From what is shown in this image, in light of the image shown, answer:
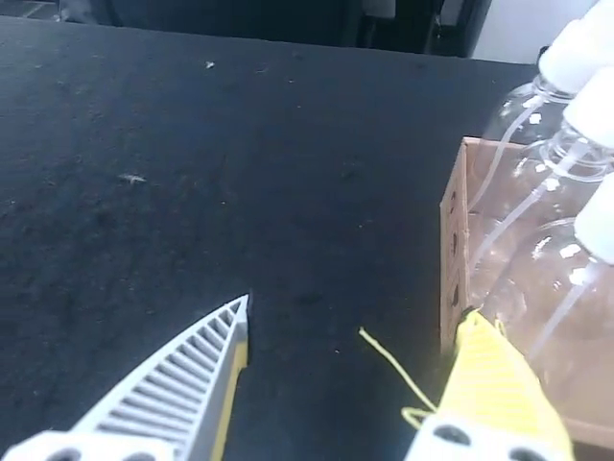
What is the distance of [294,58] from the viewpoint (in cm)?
37.6

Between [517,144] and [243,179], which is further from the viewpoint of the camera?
[243,179]

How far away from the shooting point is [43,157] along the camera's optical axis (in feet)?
0.95

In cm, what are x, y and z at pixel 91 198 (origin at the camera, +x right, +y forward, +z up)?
(-12.4, 26.7, 1.6)

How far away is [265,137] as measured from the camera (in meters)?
0.31

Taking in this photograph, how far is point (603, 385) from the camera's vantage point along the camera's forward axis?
0.645 ft

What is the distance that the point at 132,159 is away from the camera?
289mm

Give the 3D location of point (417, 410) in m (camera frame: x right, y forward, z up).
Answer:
(0.053, 0.190, -0.081)

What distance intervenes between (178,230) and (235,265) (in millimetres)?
42

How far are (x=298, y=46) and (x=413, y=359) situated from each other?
0.957ft

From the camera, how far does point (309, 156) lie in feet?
0.97

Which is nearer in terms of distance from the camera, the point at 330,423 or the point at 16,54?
the point at 330,423

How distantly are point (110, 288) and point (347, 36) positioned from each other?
22.39 inches

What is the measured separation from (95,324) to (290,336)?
0.10 m

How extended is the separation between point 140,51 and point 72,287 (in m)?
0.24

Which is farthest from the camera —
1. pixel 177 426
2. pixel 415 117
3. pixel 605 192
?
pixel 415 117

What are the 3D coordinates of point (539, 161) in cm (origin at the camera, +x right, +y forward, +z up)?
(9.6, 17.1, 2.4)

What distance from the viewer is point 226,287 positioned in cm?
22.8

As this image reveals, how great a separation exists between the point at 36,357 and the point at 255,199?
0.457 feet

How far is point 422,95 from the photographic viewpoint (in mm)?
344

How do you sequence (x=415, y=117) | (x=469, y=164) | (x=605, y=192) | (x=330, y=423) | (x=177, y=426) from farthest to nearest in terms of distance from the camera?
(x=415, y=117) > (x=469, y=164) > (x=330, y=423) > (x=605, y=192) > (x=177, y=426)

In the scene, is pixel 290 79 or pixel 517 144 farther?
pixel 290 79

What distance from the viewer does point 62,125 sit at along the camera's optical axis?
12.27 inches
